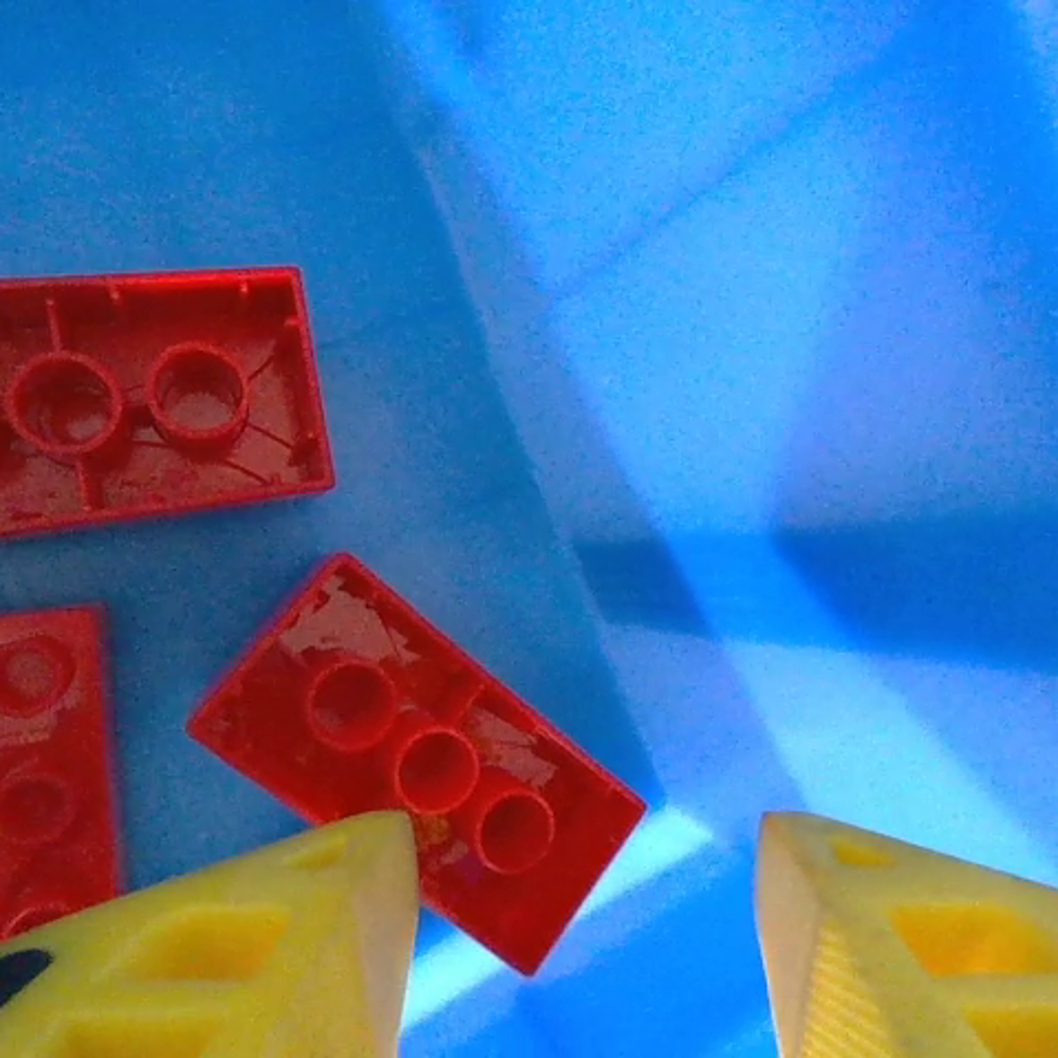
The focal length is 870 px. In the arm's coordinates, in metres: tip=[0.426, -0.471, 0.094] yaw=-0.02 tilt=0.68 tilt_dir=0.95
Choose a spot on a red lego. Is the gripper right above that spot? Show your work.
Red lego: at (353, 710)
Going straight down, the gripper lands at: (483, 796)
Gap right in the picture ~ -0.018 m
Gap up in the picture ~ 0.013 m
Picture right, in the arm's axes = (cos(yaw), sin(yaw)) = (cos(-0.02), sin(-0.02)) = (1.000, -0.020)
Picture up, in the arm's axes = (-sin(yaw), cos(yaw)) = (0.020, 1.000)
Move = gap right * picture right + gap up * picture up = -0.018 * (1.000, -0.020) + 0.013 * (0.020, 1.000) = (-0.018, 0.013) m
New position = tip + move = (0.426, -0.471) + (-0.018, 0.013) = (0.408, -0.458) m
Distance to move = sqrt((-0.018)**2 + 0.013**2) = 0.022 m
Lined up (within 0.02 m)? 0.022 >= 0.02, so no
